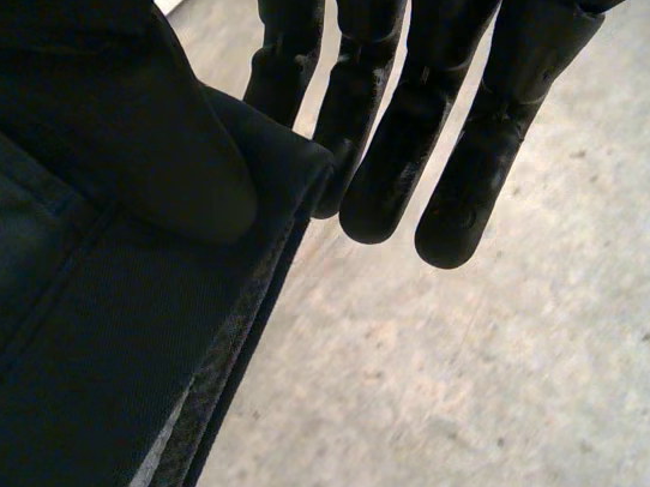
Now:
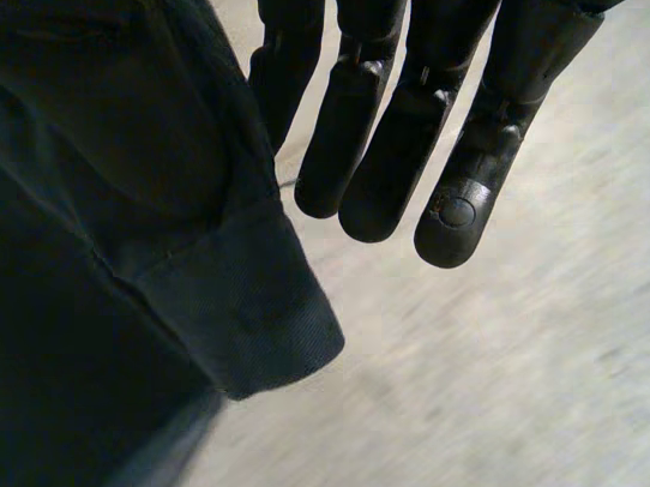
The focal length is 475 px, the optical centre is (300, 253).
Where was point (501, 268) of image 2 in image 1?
[523, 290]
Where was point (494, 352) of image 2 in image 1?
[540, 367]
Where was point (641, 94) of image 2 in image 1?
[602, 78]
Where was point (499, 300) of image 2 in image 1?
[530, 320]
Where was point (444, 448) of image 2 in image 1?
[521, 467]
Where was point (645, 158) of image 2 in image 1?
[626, 138]
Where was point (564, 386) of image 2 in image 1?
[614, 378]
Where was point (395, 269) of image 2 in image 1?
[430, 324]
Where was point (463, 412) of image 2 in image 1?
[528, 430]
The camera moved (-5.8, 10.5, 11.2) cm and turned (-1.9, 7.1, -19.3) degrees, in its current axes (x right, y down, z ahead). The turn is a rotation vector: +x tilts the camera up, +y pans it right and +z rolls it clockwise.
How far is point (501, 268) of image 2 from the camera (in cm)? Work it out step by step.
Same point in image 1: (523, 290)
Lens distortion: small
With the camera's turn undone = (523, 290) rotated by (1.9, -7.1, 19.3) degrees = (435, 332)
Shift in x = 435 - 501 = -66 px
Pixels from centre = 435 - 300 = 135 px
Depth = (focal length * move right - pixels from centre * move ahead) / shift = (475 * (-5.8) - 135 * 11.2) / (-66) = (-2755 - 1512) / (-66) = -4267 / (-66) = 64.7 cm
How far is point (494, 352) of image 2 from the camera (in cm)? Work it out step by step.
Same point in image 1: (540, 367)
Lens distortion: small
With the camera's turn undone = (540, 367) rotated by (1.9, -7.1, 19.3) degrees = (425, 405)
Shift in x = 425 - 494 = -69 px
Pixels from centre = 425 - 300 = 125 px
Depth = (focal length * move right - pixels from centre * move ahead) / shift = (475 * (-5.8) - 125 * 11.2) / (-69) = (-2755 - 1400) / (-69) = -4155 / (-69) = 60.2 cm
